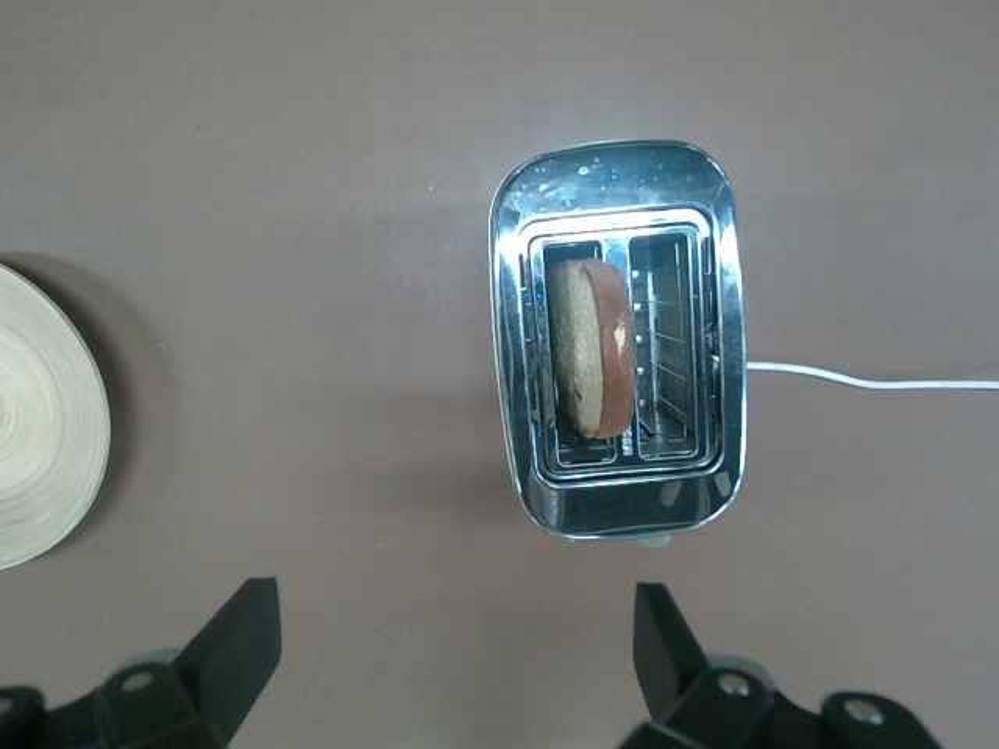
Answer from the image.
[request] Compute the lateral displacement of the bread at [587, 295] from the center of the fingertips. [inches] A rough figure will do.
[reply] Right 2 inches
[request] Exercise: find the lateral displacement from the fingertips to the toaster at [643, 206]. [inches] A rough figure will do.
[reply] Right 4 inches
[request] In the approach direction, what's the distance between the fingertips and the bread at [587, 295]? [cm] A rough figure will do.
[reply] 18 centimeters
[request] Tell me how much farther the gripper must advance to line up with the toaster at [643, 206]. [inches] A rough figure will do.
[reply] 8 inches
